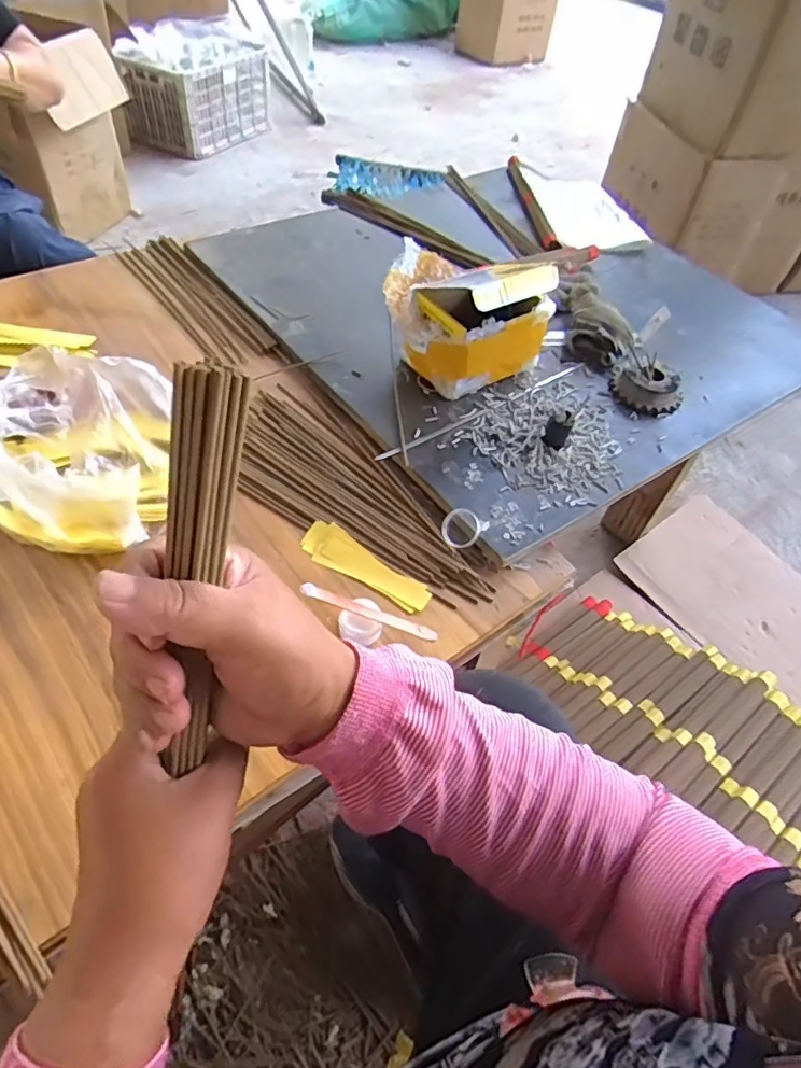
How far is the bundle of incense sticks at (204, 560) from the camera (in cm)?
23.7
